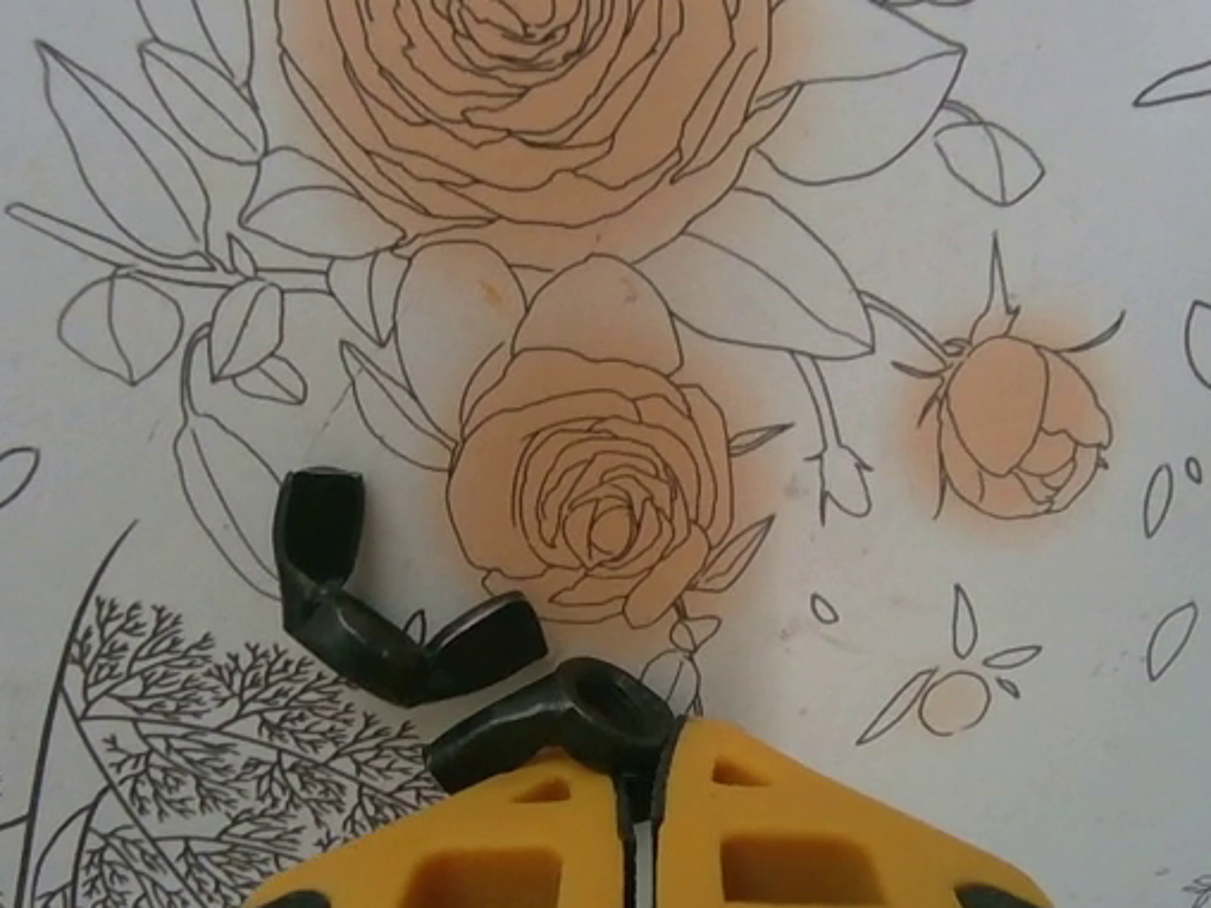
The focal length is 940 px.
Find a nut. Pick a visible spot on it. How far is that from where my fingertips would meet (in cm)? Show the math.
Where the fingertips would meet: pixel (640, 783), depth ~ 9.3 cm
Nut: pixel (549, 720), depth ~ 8.4 cm
Forward = object depth - fingertip depth = 8.4 - 9.3 = -0.9 cm
Right of the fingertips ~ -0.8 cm
Down from the fingertips ~ -0.9 cm
Distance = sqrt(forward**2 + right**2 + down**2) = sqrt((-0.9)**2 + (-0.8)**2 + (-0.9)**2) = 1.5 cm
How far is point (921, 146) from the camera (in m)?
0.08
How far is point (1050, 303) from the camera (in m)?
0.08
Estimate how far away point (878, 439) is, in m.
0.09
